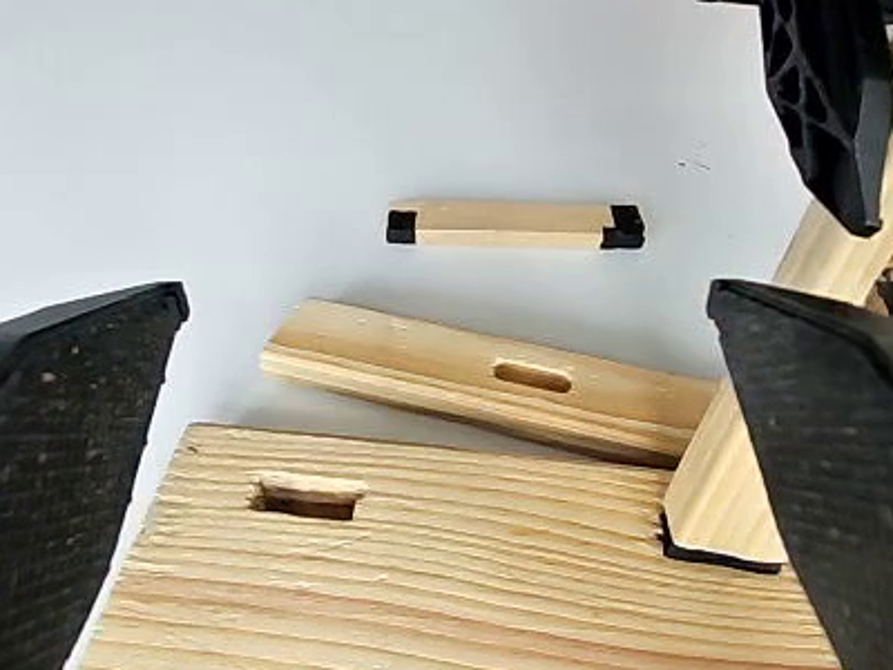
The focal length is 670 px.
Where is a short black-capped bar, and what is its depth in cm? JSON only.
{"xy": [514, 224], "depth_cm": 33.8}
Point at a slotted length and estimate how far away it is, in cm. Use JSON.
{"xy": [496, 380], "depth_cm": 26.7}
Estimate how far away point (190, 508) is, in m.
0.22
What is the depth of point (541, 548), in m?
0.21
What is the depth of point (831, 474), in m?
0.07
